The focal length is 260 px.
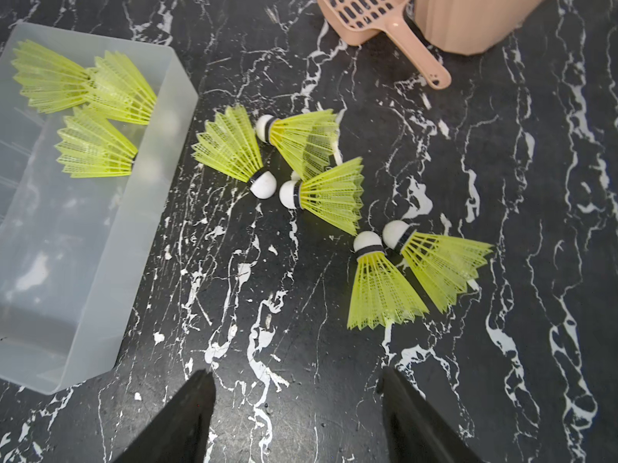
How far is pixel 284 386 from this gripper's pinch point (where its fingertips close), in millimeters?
165

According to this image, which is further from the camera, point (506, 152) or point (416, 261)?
point (506, 152)

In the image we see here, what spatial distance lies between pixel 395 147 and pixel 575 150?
0.603 feet

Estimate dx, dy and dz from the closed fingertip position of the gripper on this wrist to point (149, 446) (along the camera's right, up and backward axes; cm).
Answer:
(-3.4, 0.5, 3.6)

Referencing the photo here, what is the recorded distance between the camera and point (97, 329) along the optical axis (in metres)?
0.211

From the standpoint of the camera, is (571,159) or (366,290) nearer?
(366,290)

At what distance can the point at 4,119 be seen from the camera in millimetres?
253

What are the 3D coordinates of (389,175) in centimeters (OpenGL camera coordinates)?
(8.4, 5.4, -27.7)

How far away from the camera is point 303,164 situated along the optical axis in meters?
0.242

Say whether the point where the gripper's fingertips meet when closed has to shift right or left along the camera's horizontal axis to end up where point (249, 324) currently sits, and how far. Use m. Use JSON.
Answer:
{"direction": "left", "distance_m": 0.054}

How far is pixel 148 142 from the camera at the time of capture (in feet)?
0.764

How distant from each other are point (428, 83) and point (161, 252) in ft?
1.106

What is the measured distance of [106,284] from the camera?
21.2cm

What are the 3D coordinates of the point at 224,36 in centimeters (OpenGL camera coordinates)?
(-10.4, 22.1, -31.3)

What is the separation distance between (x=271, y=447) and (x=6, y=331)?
0.283 m

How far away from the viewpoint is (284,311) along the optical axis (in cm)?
25.0

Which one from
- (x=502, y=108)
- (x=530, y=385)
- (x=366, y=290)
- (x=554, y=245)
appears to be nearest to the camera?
(x=366, y=290)

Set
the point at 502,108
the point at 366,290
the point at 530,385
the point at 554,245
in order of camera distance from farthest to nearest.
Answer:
the point at 502,108
the point at 554,245
the point at 530,385
the point at 366,290

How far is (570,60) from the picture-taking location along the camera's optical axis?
304mm

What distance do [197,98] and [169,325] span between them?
0.767 ft

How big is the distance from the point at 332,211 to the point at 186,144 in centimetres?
18.4

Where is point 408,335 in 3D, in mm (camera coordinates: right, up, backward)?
(92, -91, -246)

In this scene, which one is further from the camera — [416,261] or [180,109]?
[180,109]

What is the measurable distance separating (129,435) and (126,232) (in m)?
0.173

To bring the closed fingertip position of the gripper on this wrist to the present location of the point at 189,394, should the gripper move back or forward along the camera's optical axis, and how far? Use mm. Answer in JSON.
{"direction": "back", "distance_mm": 19}

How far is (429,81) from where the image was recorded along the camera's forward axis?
276 mm

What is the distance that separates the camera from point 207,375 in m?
0.086
